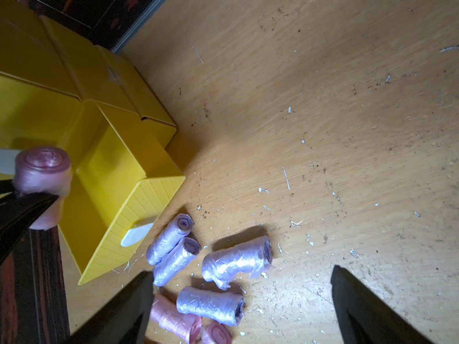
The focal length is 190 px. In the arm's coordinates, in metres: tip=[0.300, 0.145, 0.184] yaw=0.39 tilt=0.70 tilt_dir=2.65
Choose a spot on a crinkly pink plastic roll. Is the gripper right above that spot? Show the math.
Crinkly pink plastic roll: at (218, 332)
Going straight down, the gripper lands at: (304, 219)
Offset right in the image ≈ -0.126 m
Offset up in the image ≈ -0.169 m
Image right, in the arm's axes = (cos(yaw), sin(yaw)) = (cos(0.39), sin(0.39)) = (0.925, 0.380)
Image up, in the arm's axes = (-sin(yaw), cos(yaw)) = (-0.380, 0.925)
Move = offset right * image right + offset up * image up = -0.126 * (0.925, 0.380) + (-0.169) * (-0.380, 0.925) = (-0.052, -0.204) m
Goal = tip + move = (0.300, 0.145) + (-0.052, -0.204) = (0.248, -0.059) m
Length of the move = sqrt((-0.052)^2 + (-0.204)^2) = 0.211 m
Lined up (within 0.02 m)? 0.211 >= 0.02, so no
